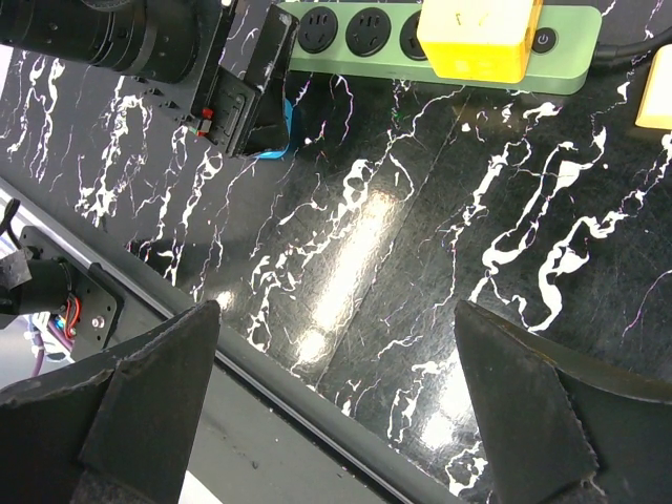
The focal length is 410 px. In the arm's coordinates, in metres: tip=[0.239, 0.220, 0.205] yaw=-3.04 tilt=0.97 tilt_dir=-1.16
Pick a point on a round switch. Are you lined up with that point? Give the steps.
Round switch: pixel (544, 42)
Going straight down, the gripper lands at: (440, 287)
Gap right in the image ~ 0.079 m
Gap up in the image ~ 0.160 m
Image right, in the arm's axes = (cos(yaw), sin(yaw)) = (cos(-3.04), sin(-3.04)) = (-0.995, -0.101)
Image up, in the arm's axes = (-sin(yaw), cos(yaw)) = (0.101, -0.995)
Move = gap right * image right + gap up * image up = 0.079 * (-0.995, -0.101) + 0.160 * (0.101, -0.995) = (-0.062, -0.167) m
Target = tip + move = (0.239, 0.220) + (-0.062, -0.167) = (0.177, 0.053) m
Length of the move = sqrt((-0.062)**2 + (-0.167)**2) = 0.178 m
Lined up (within 0.02 m)? 0.178 >= 0.02, so no
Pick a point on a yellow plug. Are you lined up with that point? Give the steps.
Yellow plug: pixel (473, 39)
Going straight down, the gripper lands at: (440, 287)
Gap right in the image ~ 0.040 m
Gap up in the image ~ 0.140 m
Image right, in the arm's axes = (cos(yaw), sin(yaw)) = (cos(-3.04), sin(-3.04)) = (-0.995, -0.101)
Image up, in the arm's axes = (-sin(yaw), cos(yaw)) = (0.101, -0.995)
Move = gap right * image right + gap up * image up = 0.040 * (-0.995, -0.101) + 0.140 * (0.101, -0.995) = (-0.026, -0.143) m
Target = tip + move = (0.239, 0.220) + (-0.026, -0.143) = (0.213, 0.077) m
Length of the move = sqrt((-0.026)**2 + (-0.143)**2) = 0.145 m
Lined up (within 0.02 m)? 0.145 >= 0.02, so no
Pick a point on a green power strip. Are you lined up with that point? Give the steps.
Green power strip: pixel (559, 70)
Going straight down, the gripper lands at: (440, 287)
Gap right in the image ~ 0.087 m
Gap up in the image ~ 0.140 m
Image right, in the arm's axes = (cos(yaw), sin(yaw)) = (cos(-3.04), sin(-3.04)) = (-0.995, -0.101)
Image up, in the arm's axes = (-sin(yaw), cos(yaw)) = (0.101, -0.995)
Move = gap right * image right + gap up * image up = 0.087 * (-0.995, -0.101) + 0.140 * (0.101, -0.995) = (-0.072, -0.148) m
Target = tip + move = (0.239, 0.220) + (-0.072, -0.148) = (0.167, 0.072) m
Length of the move = sqrt((-0.072)**2 + (-0.148)**2) = 0.165 m
Lined up (within 0.02 m)? 0.165 >= 0.02, so no
